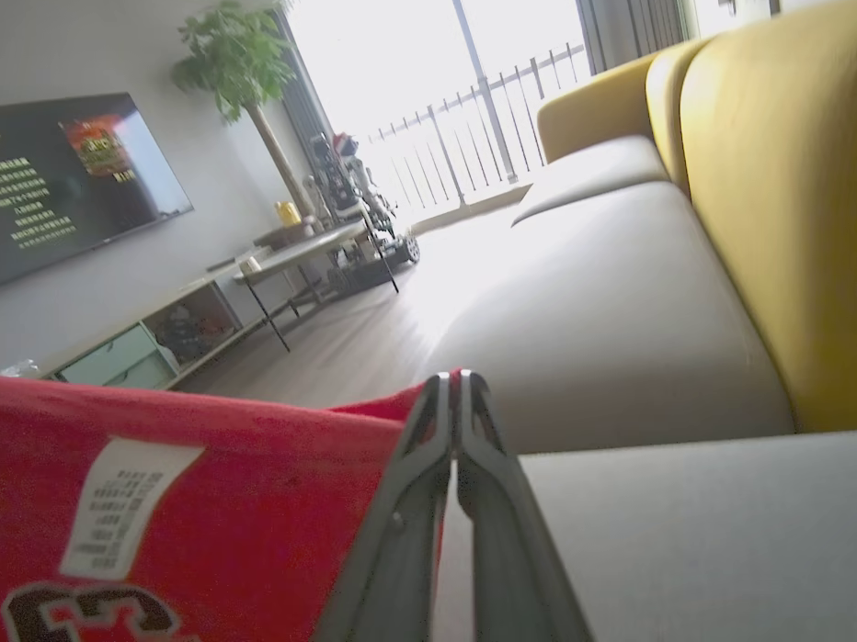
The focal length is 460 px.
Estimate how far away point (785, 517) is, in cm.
32.7
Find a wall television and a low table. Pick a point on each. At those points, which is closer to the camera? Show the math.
Wall television: pixel (24, 184), depth: about 211.6 cm
Low table: pixel (310, 247), depth: about 245.5 cm
Depths: 211.6 < 245.5
Closer to the camera: wall television
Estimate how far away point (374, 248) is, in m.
3.201
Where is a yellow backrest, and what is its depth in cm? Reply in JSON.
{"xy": [852, 211], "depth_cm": 39.8}
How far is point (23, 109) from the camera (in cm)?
215.3
